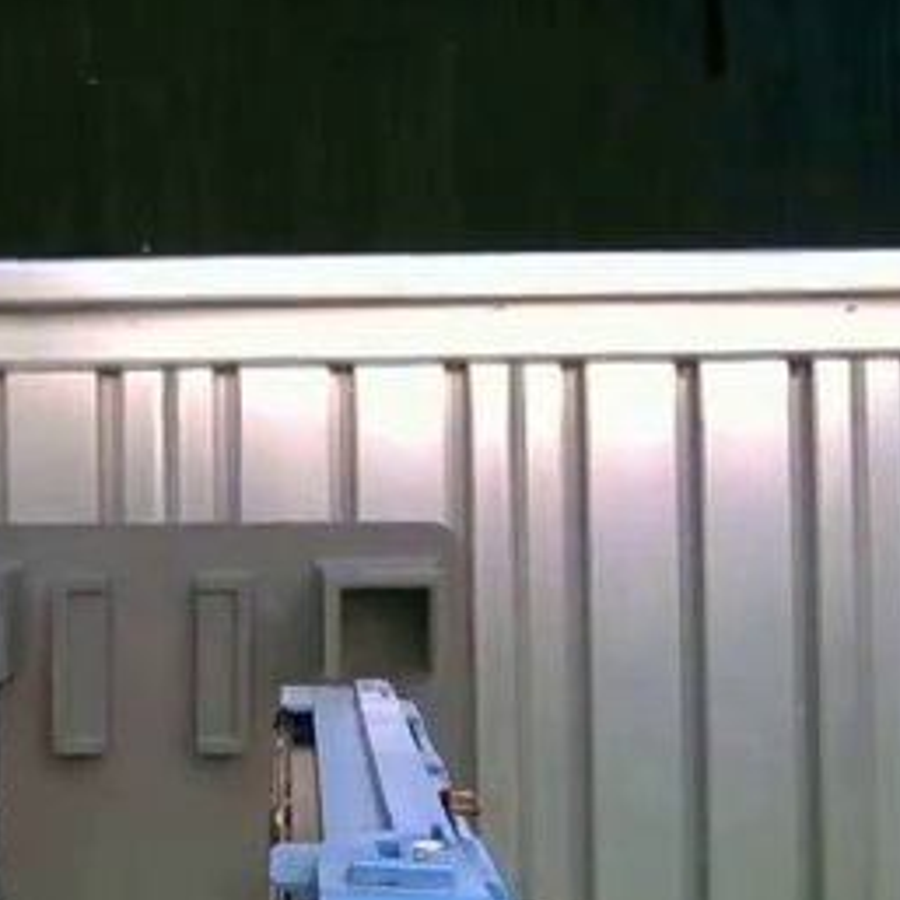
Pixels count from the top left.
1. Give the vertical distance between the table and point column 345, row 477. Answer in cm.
0.0 cm.
